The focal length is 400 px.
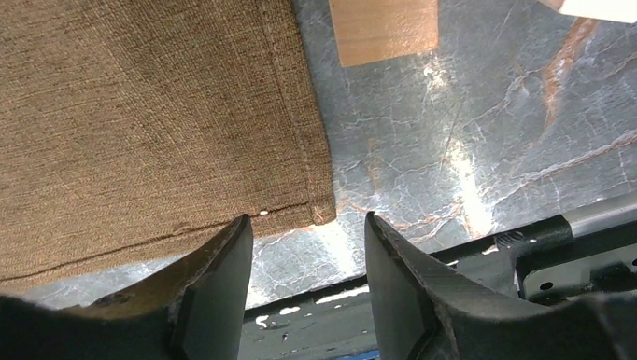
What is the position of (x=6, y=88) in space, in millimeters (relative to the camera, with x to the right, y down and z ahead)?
(-101, -30, 128)

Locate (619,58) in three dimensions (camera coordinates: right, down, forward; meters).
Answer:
(0.098, -0.040, 0.131)

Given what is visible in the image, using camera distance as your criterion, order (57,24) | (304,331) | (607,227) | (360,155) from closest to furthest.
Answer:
(57,24), (360,155), (607,227), (304,331)

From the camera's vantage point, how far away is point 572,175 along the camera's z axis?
0.16 meters

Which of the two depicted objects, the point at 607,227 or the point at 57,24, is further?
the point at 607,227

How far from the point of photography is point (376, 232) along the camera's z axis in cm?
12.4

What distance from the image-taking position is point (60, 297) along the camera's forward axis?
197 millimetres

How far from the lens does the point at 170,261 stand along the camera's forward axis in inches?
7.20

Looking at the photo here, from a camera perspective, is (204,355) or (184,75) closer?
(204,355)

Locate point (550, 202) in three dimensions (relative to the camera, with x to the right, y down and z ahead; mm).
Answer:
(98, 10, 170)

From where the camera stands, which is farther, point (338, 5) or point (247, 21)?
point (247, 21)

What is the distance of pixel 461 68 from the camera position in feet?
0.43

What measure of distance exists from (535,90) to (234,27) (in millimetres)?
101

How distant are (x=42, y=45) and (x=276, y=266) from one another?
12.4cm

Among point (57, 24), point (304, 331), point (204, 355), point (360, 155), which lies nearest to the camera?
point (204, 355)

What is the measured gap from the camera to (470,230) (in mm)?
178

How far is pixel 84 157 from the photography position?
146mm

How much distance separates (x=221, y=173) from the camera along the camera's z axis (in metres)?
0.15

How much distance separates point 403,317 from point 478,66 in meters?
0.09

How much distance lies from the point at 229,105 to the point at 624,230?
18.0 cm

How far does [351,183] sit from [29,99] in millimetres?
115

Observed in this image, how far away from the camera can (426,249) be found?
0.18 metres

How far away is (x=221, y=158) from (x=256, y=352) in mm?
139
